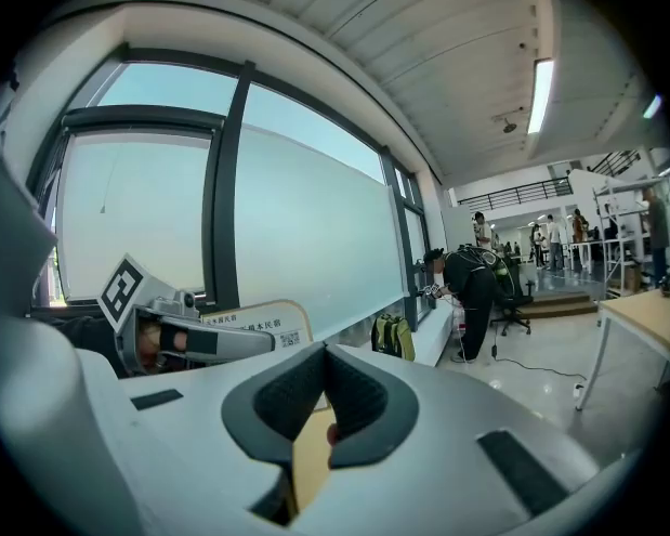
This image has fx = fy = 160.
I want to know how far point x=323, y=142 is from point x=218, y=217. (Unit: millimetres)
Estimated: 1070mm.
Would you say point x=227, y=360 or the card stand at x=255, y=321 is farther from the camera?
I think the card stand at x=255, y=321.
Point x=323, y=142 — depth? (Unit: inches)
About 43.1in.
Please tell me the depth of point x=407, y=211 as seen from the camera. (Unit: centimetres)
Depth: 192.3cm.
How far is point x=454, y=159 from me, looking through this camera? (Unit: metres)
Depth: 2.193m.
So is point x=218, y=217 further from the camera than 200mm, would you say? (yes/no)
Yes.
